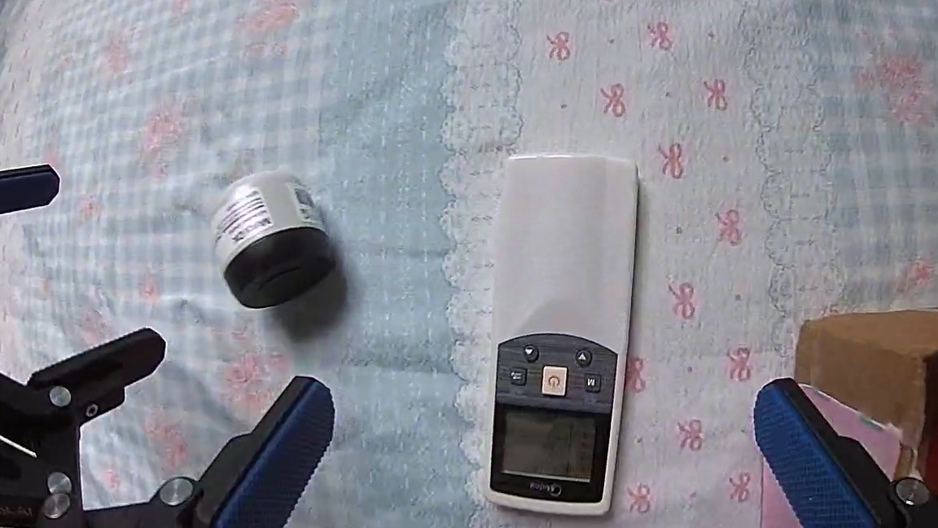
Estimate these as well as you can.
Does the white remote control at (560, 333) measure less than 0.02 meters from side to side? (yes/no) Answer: No.
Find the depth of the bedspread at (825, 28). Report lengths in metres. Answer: 0.202
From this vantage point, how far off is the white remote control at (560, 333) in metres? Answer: 0.191
